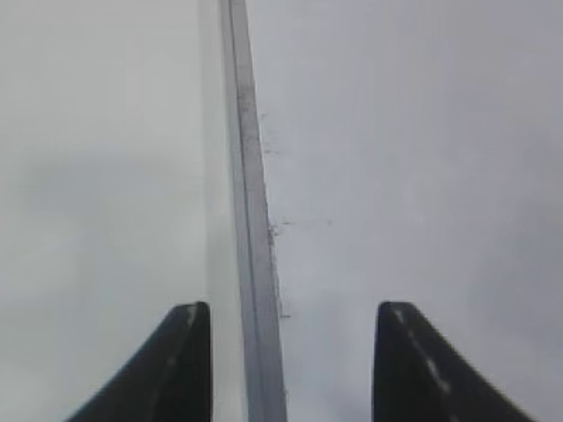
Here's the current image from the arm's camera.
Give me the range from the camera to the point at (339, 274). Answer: 340 millimeters.
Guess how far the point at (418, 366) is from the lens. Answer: 95 millimeters.
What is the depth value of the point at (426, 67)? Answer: 420 millimeters.
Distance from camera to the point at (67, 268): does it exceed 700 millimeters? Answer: No.
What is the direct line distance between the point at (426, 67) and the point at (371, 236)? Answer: 128 millimeters.
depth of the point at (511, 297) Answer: 334 millimeters.
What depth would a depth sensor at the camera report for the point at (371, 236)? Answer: 353 millimeters.
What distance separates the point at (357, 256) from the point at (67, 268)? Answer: 143 millimeters.
